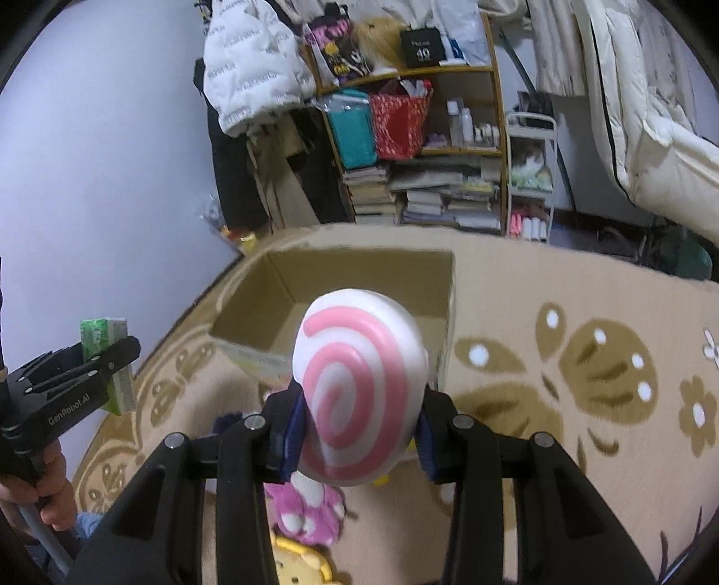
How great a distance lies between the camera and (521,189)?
83.2 cm

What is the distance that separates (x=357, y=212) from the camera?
1222 mm

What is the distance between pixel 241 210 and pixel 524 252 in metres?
1.081

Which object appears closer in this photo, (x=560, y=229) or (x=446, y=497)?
(x=446, y=497)

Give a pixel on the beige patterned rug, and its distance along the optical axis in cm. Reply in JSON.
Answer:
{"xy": [562, 324], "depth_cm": 29.4}

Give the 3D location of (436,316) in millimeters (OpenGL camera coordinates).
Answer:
(99, -23, -345)

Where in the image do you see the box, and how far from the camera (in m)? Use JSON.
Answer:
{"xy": [360, 275], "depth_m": 0.332}

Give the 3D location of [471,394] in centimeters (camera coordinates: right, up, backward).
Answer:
(12.3, -10.5, -27.4)

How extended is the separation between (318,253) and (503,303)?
0.844ft

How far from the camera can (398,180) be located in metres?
1.084

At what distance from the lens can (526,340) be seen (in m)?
0.298

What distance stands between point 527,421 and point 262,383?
32.3cm

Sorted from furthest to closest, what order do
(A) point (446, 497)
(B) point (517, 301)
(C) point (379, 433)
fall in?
(B) point (517, 301) → (A) point (446, 497) → (C) point (379, 433)

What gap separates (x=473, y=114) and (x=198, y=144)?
1.241 m

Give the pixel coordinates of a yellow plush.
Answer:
[301, 567]

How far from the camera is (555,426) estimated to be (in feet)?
0.702

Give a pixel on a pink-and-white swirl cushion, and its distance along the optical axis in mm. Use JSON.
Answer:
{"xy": [360, 396], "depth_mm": 88}

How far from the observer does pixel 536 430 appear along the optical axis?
0.722 feet

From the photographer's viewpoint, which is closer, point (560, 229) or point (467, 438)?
point (467, 438)

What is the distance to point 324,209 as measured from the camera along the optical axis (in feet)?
4.135

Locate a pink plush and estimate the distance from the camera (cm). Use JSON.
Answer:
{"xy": [310, 509], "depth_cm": 18.7}

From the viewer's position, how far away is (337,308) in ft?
0.317
